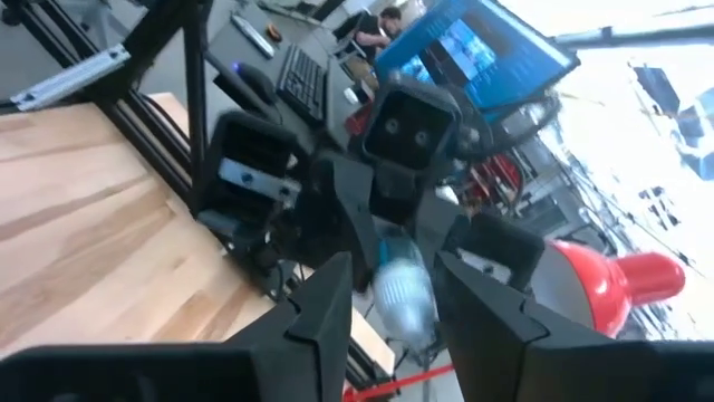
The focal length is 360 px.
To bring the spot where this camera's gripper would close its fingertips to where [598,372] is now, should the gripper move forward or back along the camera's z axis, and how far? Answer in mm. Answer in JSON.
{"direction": "back", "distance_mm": 67}

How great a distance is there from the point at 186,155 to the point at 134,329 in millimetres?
315

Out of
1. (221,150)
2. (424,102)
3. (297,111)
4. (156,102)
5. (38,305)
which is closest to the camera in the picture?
(221,150)

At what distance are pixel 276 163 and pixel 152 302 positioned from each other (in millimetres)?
382

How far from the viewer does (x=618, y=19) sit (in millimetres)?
2932

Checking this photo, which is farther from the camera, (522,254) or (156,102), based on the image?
(156,102)

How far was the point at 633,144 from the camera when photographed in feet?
11.951

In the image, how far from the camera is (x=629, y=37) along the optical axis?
2863mm

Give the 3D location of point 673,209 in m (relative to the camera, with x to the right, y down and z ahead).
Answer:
(3.184, 0.060, 3.623)

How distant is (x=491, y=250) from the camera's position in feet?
0.690

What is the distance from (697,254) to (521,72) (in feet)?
13.106

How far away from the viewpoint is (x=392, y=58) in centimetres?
127.7

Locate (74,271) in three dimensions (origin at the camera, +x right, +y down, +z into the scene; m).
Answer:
(-0.325, 0.078, 0.410)

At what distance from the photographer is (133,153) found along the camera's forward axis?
1.872 feet

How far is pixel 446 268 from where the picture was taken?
93 mm

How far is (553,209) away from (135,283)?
4.802 m

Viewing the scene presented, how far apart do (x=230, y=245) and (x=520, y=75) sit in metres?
0.766

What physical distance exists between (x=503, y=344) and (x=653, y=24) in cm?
372.2

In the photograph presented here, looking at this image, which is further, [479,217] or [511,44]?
[511,44]

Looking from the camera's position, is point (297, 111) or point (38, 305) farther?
point (297, 111)

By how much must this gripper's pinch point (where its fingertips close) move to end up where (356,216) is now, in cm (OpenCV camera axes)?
(-1.1, -1.3, 4.0)

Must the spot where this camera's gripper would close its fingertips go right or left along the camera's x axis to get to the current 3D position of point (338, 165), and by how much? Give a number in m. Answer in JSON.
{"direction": "left", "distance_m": 0.020}

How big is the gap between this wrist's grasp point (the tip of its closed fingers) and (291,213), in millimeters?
84

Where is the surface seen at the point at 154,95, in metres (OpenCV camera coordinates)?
(-0.377, -0.199, 0.666)

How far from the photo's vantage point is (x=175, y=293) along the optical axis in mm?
499

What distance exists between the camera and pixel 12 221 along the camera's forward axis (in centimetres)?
38.8

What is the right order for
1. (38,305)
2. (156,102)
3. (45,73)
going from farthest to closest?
(156,102) > (45,73) > (38,305)
